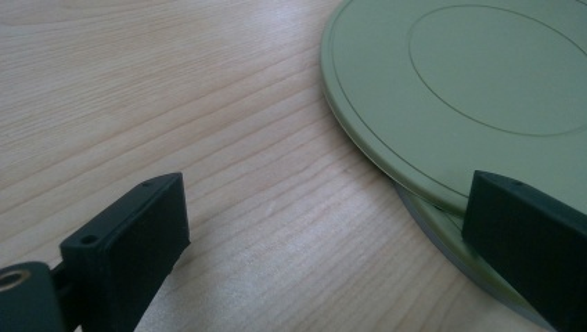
Estimate how far from the lens pixel [274, 76] is.
A) 37 millimetres
B) 146 millimetres
C) 58 millimetres
D) 92 millimetres
Answer:
B
Identify the one closer to the camera: pixel [352, 162] or pixel [46, 28].
A) pixel [46, 28]
B) pixel [352, 162]
Answer:
B
What distance separates pixel [115, 114] from the camera?
A) 131 millimetres
B) 628 millimetres
C) 287 millimetres
Answer:
A
what's the real distance pixel [115, 114] to pixel [562, 42]
A) 131 millimetres
B) 210 millimetres
Answer:
B
So how far away from us is pixel [74, 87] in this picture?
A) 32 millimetres
B) 66 millimetres
C) 15 millimetres
D) 138 millimetres
Answer:
D
